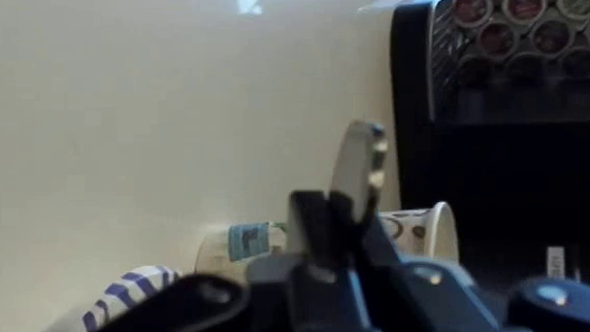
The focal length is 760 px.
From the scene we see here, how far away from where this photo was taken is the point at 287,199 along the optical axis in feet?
1.643

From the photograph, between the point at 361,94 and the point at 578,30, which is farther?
the point at 578,30

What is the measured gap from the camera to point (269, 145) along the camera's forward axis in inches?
18.50

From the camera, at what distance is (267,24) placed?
468 millimetres

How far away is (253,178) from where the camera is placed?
17.48 inches

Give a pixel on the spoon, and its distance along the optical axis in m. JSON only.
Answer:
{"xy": [362, 170], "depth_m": 0.154}

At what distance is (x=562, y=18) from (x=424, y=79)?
0.896 feet

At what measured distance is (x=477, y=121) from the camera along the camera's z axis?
2.628ft

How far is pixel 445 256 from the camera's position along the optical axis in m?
0.368

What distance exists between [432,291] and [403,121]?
0.680 meters

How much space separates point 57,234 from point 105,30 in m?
0.085

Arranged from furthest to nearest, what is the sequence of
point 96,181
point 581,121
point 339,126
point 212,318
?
point 581,121
point 339,126
point 96,181
point 212,318

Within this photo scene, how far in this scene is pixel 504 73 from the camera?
39.09 inches

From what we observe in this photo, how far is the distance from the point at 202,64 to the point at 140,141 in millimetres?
74

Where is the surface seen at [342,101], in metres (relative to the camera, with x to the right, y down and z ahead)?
(0.037, -0.052, 0.624)

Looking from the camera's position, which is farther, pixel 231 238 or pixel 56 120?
pixel 231 238

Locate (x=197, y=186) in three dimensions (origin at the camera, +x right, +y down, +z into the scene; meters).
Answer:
(-0.049, 0.010, 0.373)

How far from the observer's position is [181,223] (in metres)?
0.356
